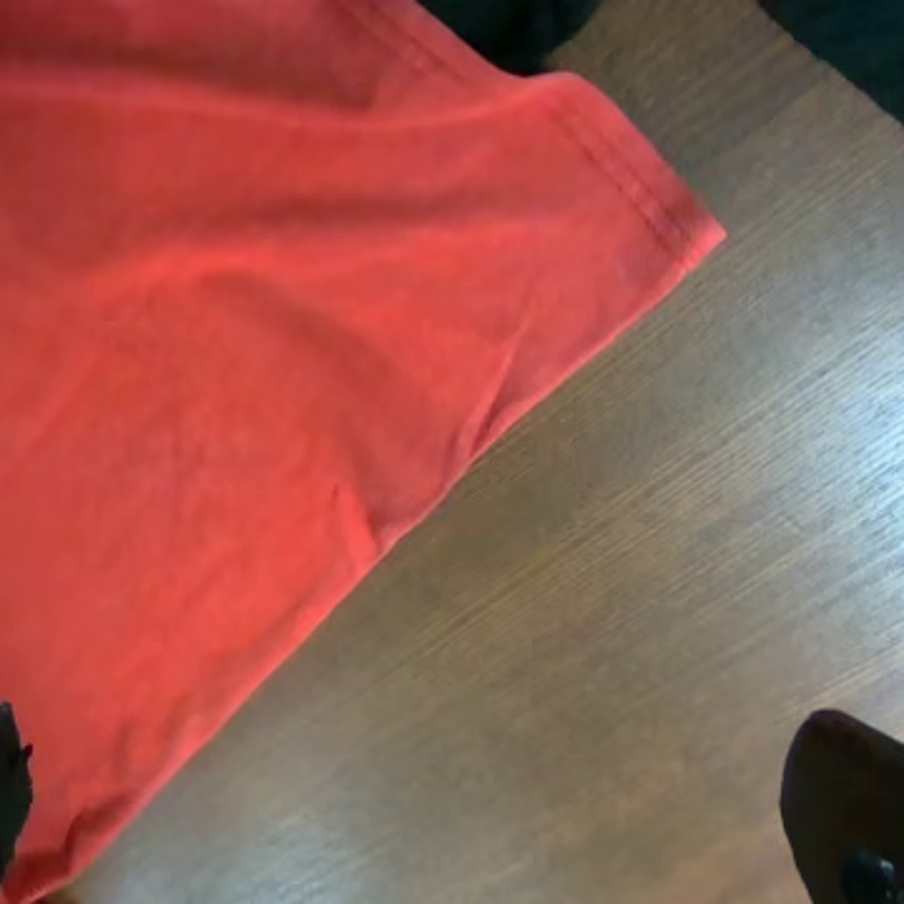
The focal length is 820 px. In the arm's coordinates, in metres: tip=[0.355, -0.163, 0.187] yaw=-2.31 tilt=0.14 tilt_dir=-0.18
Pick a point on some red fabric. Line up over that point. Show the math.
Red fabric: at (106, 279)
Spot straight below the gripper: (449, 380)
Error right in the image ~ -0.117 m
Error up in the image ~ 0.032 m
Image right, in the arm's axes = (cos(yaw), sin(yaw)) = (cos(-2.31), sin(-2.31)) = (-0.674, -0.739)
Image up, in the arm's axes = (-sin(yaw), cos(yaw)) = (0.739, -0.674)
Move = error right * image right + error up * image up = -0.117 * (-0.674, -0.739) + 0.032 * (0.739, -0.674) = (0.103, 0.065) m
Goal = tip + move = (0.355, -0.163) + (0.103, 0.065) = (0.458, -0.098) m
Length of the move = sqrt(0.103**2 + 0.065**2) = 0.122 m
Lined up to begin with (within 0.02 m)? 0.122 >= 0.02, so no
